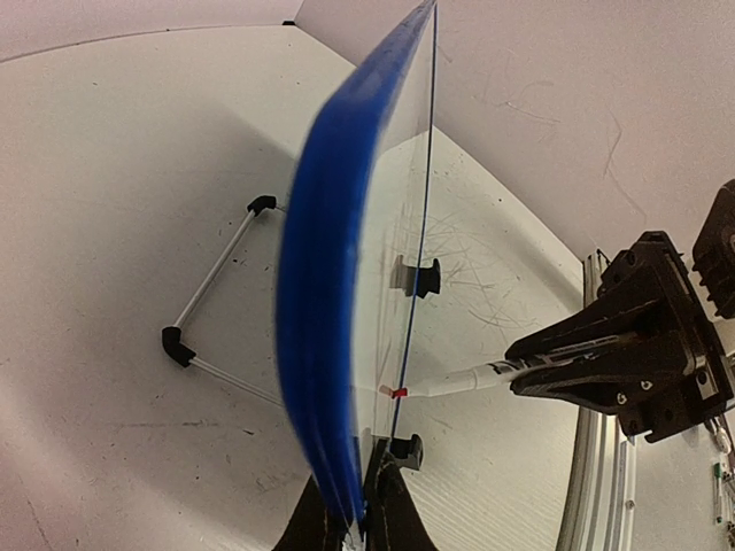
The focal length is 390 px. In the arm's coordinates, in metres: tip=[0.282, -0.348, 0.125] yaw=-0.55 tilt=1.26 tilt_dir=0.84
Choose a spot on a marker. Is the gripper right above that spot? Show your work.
Marker: pixel (494, 373)
Going straight down, the gripper lands at: (247, 512)
Offset right in the picture ≈ 0.068 m
Offset up in the picture ≈ 0.048 m
Picture right, in the arm's axes = (cos(yaw), sin(yaw)) = (cos(-0.55), sin(-0.55)) = (0.853, -0.523)
Picture up, in the arm's axes = (-sin(yaw), cos(yaw)) = (0.523, 0.853)
Move = offset right × picture right + offset up × picture up = 0.068 × (0.853, -0.523) + 0.048 × (0.523, 0.853) = (0.083, 0.005) m
Target = tip + move = (0.282, -0.348) + (0.083, 0.005) = (0.365, -0.343) m
Distance to move = √(0.083² + 0.005²) = 0.083 m
Lined up (within 0.02 m)? 0.083 ≥ 0.02, so no
